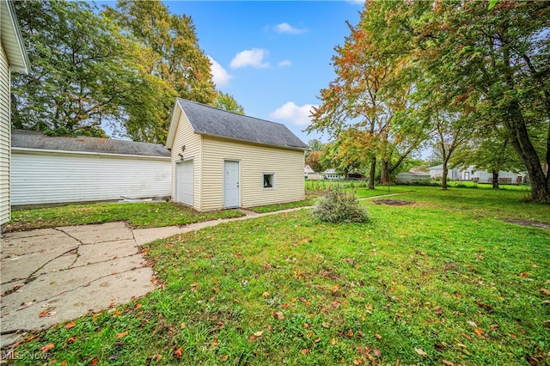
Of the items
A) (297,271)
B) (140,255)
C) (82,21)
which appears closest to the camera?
(297,271)

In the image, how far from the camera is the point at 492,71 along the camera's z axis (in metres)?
7.45

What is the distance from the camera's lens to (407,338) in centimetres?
186

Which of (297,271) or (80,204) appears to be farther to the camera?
(80,204)

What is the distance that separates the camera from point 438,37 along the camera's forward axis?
6.84 m

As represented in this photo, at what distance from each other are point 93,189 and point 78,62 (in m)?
9.77

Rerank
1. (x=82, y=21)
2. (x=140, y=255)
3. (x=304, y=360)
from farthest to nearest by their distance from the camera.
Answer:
1. (x=82, y=21)
2. (x=140, y=255)
3. (x=304, y=360)

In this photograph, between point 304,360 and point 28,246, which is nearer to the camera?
point 304,360

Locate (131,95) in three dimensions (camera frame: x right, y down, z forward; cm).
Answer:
(-1122, -684, 1479)

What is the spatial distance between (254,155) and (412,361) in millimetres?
8497

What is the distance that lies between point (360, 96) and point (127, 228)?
57.7 feet

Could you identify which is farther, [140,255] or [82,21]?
[82,21]

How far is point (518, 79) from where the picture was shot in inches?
297

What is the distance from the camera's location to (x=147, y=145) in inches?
526

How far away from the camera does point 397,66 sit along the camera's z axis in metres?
11.7

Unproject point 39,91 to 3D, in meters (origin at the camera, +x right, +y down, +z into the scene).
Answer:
(-14.92, -5.81, 11.98)

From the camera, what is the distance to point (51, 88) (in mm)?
11789

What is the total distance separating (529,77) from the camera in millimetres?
6488

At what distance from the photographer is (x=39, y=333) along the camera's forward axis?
1.90 m

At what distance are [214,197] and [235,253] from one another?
4.76 metres

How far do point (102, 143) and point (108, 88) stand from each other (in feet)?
17.9

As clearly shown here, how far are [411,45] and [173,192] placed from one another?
555 inches

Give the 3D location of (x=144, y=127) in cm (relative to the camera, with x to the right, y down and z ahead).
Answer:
(-1220, -519, 1767)
